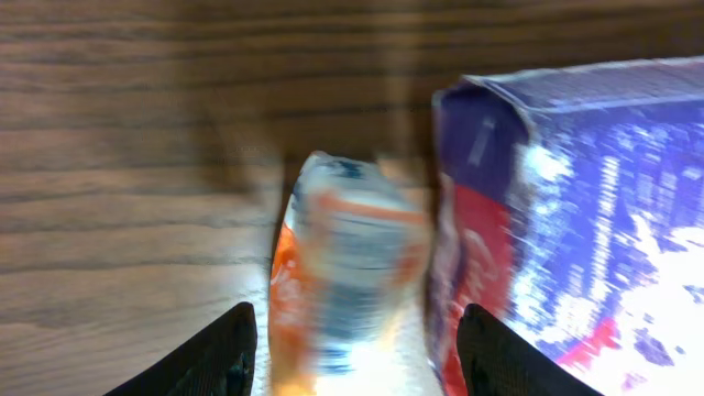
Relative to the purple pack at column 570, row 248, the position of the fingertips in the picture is lower.
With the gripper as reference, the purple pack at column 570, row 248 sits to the right.
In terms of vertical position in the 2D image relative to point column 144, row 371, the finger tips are further up.
